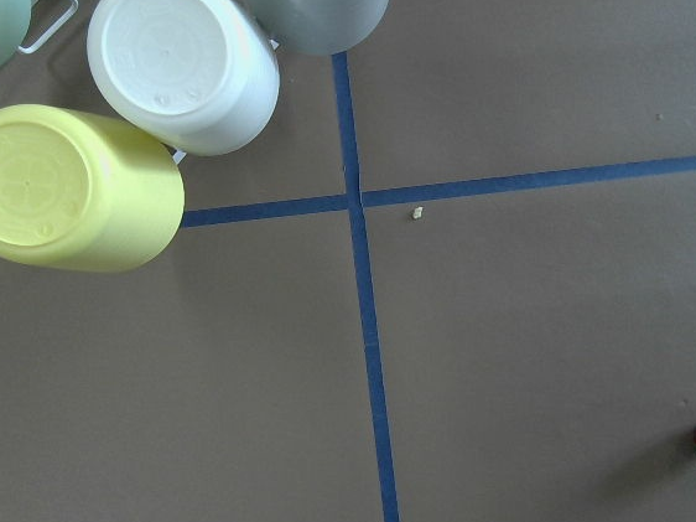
Which is at a greater distance from the camera, the surface at <152, 159> or the surface at <676, 25>?
surface at <676, 25>
So how far away from us is the surface at <301, 510> in this picture (centimeters)?
37
Give me the depth of the surface at <571, 86>. Use centimeters.
37
Is the surface at <538, 355> in excess of 20 cm from the lens? (yes/no)
yes
